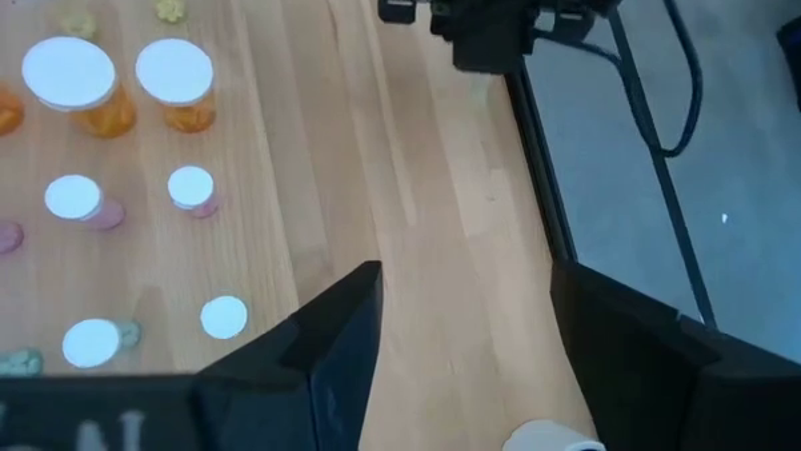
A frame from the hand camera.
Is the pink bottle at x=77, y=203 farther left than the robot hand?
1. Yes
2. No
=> 1
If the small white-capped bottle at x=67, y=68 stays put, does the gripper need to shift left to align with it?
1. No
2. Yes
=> 2
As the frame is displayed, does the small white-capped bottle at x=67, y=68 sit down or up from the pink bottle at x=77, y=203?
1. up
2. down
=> 1
